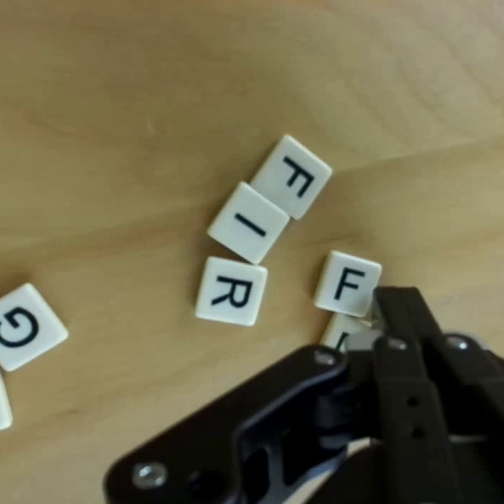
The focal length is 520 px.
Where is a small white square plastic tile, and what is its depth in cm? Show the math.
Location: (232, 289)
Endpoints: (200, 286), (262, 299)
Apparent span = sqrt((262 - 200)**2 + (299 - 286)**2) = 63 px
Physical span ~ 1.9 cm
Depth = focal length * physical span / apparent span = 520 * 1.9 / 63 = 15.7 cm
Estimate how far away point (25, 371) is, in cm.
14.9
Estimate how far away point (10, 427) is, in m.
0.151
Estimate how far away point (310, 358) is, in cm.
11.9
